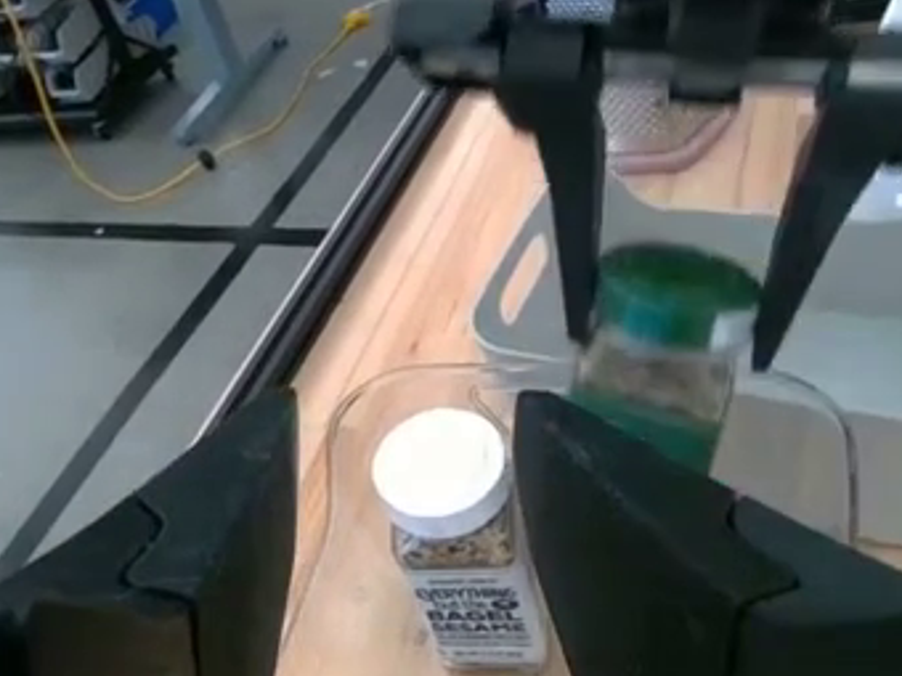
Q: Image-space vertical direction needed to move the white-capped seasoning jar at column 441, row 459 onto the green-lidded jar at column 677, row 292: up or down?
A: Up
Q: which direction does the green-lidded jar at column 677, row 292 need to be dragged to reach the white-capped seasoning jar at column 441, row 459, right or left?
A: Left
